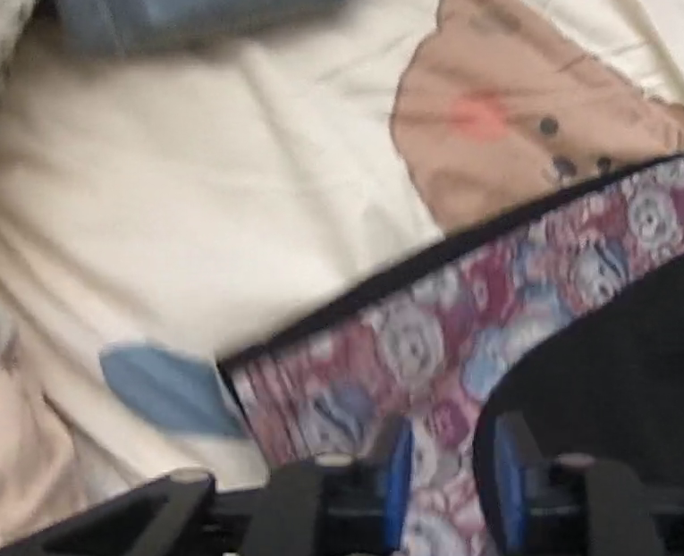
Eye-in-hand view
How far is the point at x=139, y=519 from me, looking through this camera? -> 93mm
How far is the point at x=664, y=87 from me, looking through this camera? -> 394mm
How far is the point at x=524, y=466 from me, looking through this camera? -> 107mm
How far is the point at x=445, y=24 from me, looking through this camera? -> 360mm
How far is the point at x=509, y=273 from me, looking through this camera? -> 323mm
